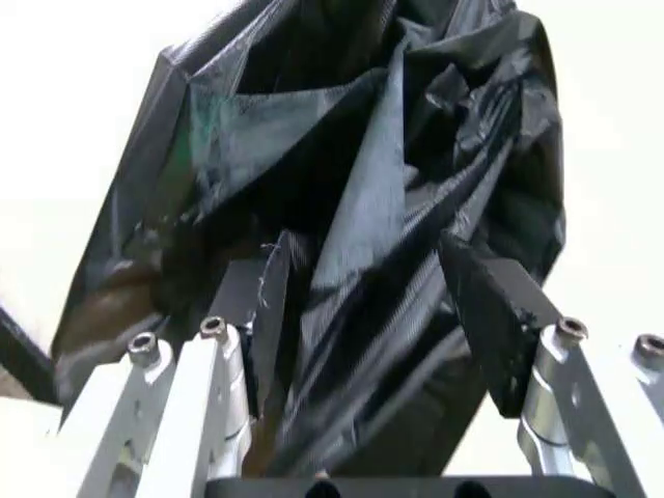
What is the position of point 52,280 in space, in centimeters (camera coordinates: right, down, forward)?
(-36.6, 2.9, 44.7)

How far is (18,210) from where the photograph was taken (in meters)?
0.455

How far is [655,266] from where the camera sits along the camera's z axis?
0.266 m

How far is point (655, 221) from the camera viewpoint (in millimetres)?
264

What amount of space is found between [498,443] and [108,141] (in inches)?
19.42

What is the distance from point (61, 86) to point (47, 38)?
0.159 ft

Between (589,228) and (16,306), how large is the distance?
0.685 meters

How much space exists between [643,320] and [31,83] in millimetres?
690

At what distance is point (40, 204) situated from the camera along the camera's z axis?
17.44 inches

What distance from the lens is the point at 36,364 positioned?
461mm

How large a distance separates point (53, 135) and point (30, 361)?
0.235m

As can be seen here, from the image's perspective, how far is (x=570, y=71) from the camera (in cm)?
27.2

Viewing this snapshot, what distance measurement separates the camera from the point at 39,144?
0.436 metres

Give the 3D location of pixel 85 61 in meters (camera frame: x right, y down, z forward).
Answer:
(-0.292, -0.172, 0.406)

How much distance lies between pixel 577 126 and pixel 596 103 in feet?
0.059

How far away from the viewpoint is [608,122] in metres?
0.268

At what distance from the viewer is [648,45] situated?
25.7cm

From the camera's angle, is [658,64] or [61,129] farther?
[61,129]

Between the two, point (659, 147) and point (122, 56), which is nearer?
point (659, 147)

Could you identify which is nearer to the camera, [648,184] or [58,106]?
[648,184]

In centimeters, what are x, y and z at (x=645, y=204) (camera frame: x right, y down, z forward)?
(25.4, -2.8, 26.5)
